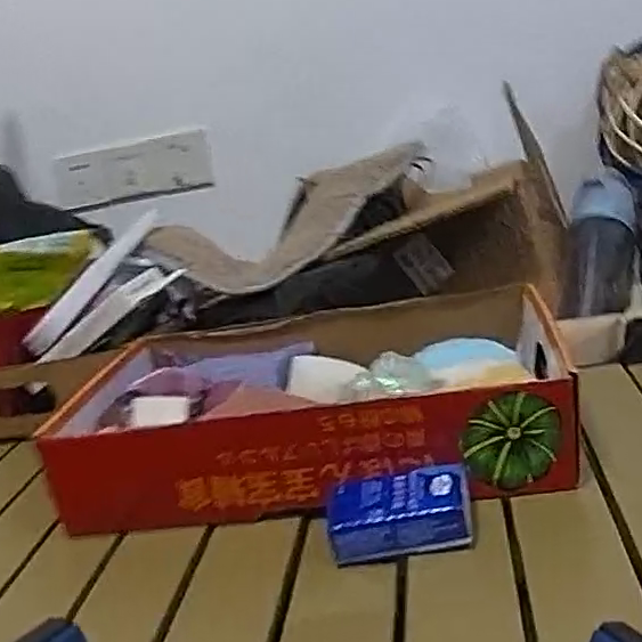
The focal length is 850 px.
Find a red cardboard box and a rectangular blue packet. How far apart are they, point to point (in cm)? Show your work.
Red cardboard box: pixel (268, 481), depth ≈ 49.9 cm
Rectangular blue packet: pixel (399, 514), depth ≈ 44.1 cm
Difference across the image ≈ 7.4 cm
Depth difference = 49.9 − 44.1 = 5.8 cm
Straight-line distance = √(difference across the image² + depth difference²) = √(7.4² + 5.8²) = 9.4 cm
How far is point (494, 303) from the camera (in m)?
0.67
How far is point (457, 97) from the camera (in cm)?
115.3
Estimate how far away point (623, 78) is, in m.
1.00
